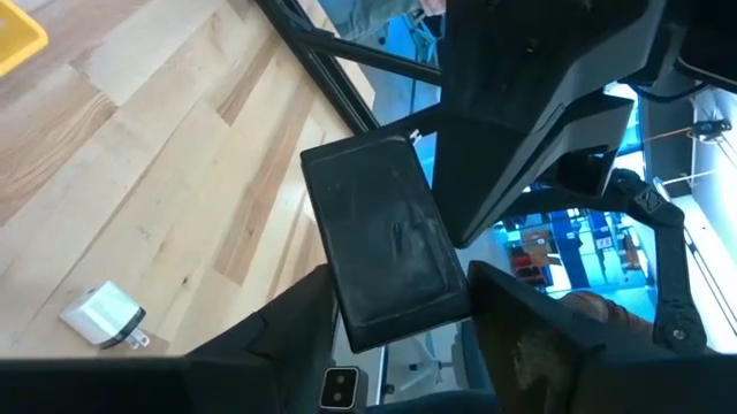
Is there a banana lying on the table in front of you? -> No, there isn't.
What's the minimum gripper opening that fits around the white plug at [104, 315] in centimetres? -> 4.5
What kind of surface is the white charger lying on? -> A light wooden tabletop
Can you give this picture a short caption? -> Gripper holding a black rectangular object
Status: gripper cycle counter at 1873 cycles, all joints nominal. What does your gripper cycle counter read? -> 1873 cycles
